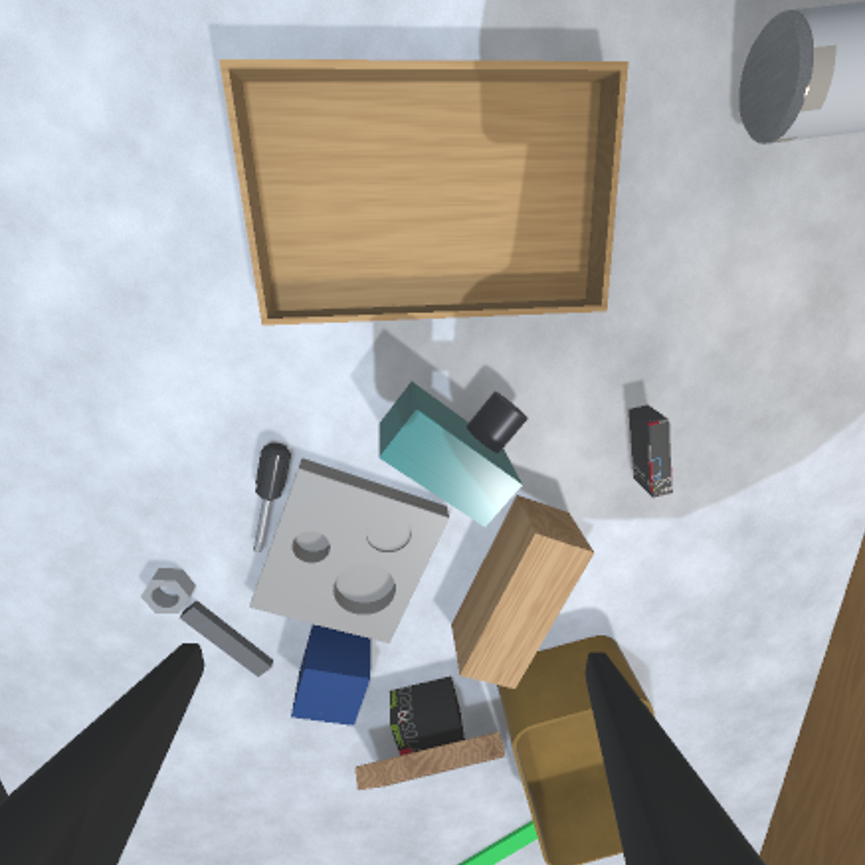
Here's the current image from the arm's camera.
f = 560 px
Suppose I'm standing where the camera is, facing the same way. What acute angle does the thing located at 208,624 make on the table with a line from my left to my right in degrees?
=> 52
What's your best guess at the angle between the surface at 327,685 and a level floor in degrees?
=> 0
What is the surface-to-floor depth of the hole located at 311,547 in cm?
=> 1.7
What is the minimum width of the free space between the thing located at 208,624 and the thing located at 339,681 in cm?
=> 2.5
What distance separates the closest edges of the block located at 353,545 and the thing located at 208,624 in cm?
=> 4.0
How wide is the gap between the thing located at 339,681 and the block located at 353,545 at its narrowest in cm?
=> 1.2
